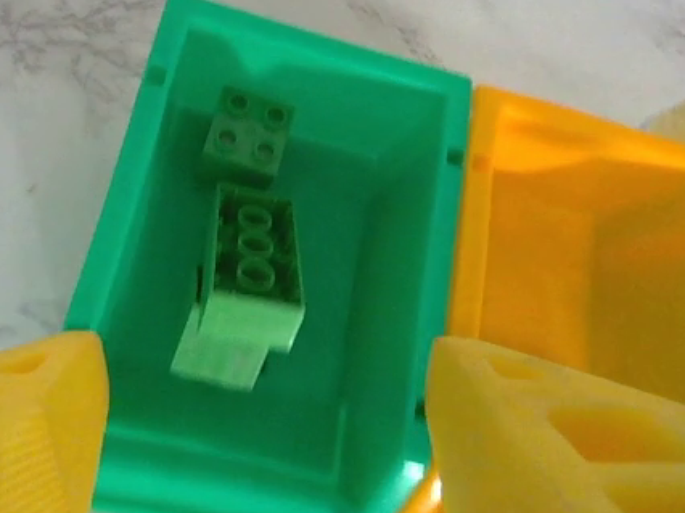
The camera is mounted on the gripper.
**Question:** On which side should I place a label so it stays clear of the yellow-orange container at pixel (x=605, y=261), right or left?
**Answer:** Left.

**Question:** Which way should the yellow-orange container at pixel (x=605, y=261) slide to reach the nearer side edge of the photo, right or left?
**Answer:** Right.

